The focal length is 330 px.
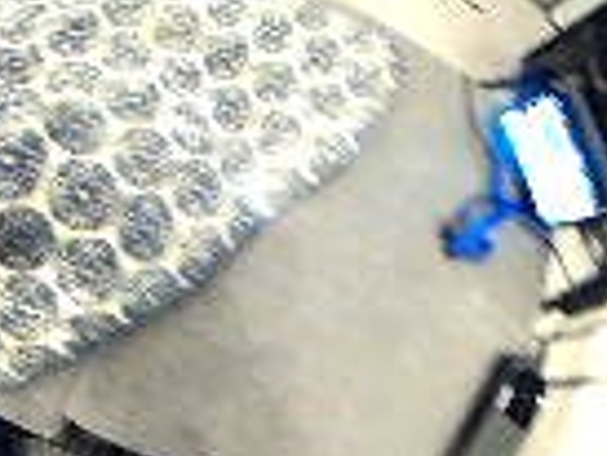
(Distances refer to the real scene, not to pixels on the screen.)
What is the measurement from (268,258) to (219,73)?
0.461 ft

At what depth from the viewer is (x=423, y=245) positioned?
0.917ft

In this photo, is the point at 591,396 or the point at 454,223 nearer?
the point at 454,223

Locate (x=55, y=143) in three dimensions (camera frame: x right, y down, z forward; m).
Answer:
(-0.125, -0.048, 0.145)

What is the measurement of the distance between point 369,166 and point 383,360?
16.1 cm

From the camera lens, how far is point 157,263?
0.597ft

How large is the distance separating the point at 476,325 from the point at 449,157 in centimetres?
16.0

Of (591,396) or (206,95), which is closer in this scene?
(206,95)

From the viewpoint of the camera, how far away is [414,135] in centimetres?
29.8

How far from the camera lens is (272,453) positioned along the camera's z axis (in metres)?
0.214

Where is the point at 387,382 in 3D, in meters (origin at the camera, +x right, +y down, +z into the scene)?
(0.069, 0.124, 0.247)

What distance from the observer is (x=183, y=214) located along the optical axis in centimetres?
19.5

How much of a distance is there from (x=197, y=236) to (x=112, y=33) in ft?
0.510

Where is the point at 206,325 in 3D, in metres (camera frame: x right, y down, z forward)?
(-0.069, 0.067, 0.222)

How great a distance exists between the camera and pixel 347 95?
0.261 metres

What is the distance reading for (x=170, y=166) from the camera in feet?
0.632

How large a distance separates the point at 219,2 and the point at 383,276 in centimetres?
25.2

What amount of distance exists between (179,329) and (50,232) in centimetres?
11.1

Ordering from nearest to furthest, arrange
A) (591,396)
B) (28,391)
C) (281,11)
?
(28,391)
(281,11)
(591,396)

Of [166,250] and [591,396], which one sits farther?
[591,396]

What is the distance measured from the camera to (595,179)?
0.233m

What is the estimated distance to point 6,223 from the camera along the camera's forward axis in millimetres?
124

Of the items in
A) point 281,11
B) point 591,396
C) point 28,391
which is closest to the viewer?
point 28,391
